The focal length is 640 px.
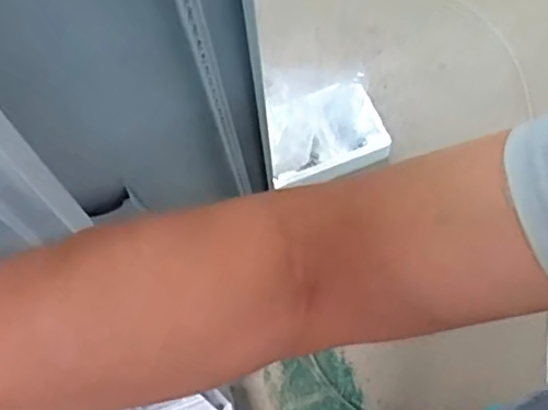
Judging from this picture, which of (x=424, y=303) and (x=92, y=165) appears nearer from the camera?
(x=424, y=303)

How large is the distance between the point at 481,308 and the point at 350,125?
95.3 centimetres

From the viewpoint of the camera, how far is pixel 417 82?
1310mm

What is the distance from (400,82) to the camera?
1.308 metres

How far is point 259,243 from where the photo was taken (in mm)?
303

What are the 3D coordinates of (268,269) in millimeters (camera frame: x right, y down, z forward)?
(-3, 30, 302)

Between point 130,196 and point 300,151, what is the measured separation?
1.205 ft

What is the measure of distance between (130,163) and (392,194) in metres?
0.586

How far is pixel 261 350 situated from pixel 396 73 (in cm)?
106.4

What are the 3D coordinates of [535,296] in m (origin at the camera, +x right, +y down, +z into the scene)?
(0.111, 0.039, 0.270)

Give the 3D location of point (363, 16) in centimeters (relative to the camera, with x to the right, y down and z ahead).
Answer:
(21.2, -44.5, 148.8)

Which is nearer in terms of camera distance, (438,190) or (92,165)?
(438,190)

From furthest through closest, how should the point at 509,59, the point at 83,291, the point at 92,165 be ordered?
the point at 509,59
the point at 92,165
the point at 83,291

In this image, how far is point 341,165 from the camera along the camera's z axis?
3.996ft

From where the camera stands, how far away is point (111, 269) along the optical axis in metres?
0.283

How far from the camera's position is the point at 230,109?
0.710 metres

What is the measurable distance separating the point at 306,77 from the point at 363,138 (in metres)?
0.162

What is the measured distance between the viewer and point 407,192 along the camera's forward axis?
0.303m

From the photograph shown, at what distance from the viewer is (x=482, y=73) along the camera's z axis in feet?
4.359

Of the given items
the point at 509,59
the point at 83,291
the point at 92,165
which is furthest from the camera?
the point at 509,59

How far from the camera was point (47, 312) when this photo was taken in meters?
0.265

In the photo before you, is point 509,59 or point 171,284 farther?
point 509,59
